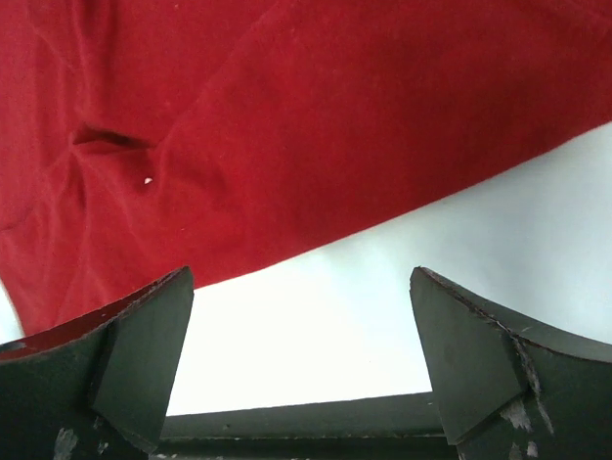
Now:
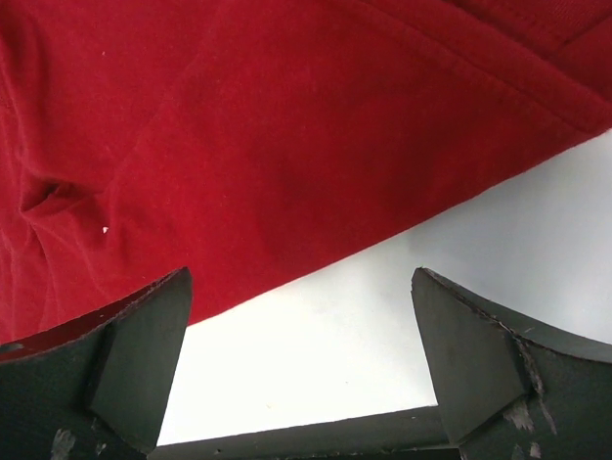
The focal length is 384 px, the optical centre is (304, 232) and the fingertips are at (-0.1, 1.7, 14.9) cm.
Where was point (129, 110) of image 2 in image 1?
[196, 63]
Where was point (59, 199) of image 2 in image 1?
[110, 150]
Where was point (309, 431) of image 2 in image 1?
[323, 409]
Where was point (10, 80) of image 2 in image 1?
[81, 32]
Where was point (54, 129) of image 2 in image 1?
[116, 83]
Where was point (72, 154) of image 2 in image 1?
[131, 108]
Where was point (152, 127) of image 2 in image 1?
[215, 80]
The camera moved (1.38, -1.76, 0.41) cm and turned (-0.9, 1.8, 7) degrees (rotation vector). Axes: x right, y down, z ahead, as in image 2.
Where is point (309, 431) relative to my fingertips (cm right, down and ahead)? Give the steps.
Match in image 1: (323, 409)
Lens distortion: small
Without the rotation = (323, 409) rotated by (0.9, -1.8, -7) degrees = (332, 399)
Shift in y = 399 - 431 = -32 px
Pixels from centre = 399 - 232 = 167 px
Depth = (focal length * move down - pixels from centre * move ahead) / shift = (384 * (-1.76) - 167 * 0.41) / (-32) = (-675.84 - 68.47) / (-32) = -744.31 / (-32) = 23.3 cm
Right of the camera = (x - centre x) * depth / focal length = (309 - 304) * 23.3 / 384 = 0.3 cm
Down from the camera = (y - centre y) * depth / focal length = (431 - 232) * 23.3 / 384 = 12.1 cm
Offset = (right, down, depth) - fingertips = (0.3, 12.1, 23.3) - (-0.1, 1.7, 14.9) = (0.4, 10.4, 8.4) cm
Between the fingers? no
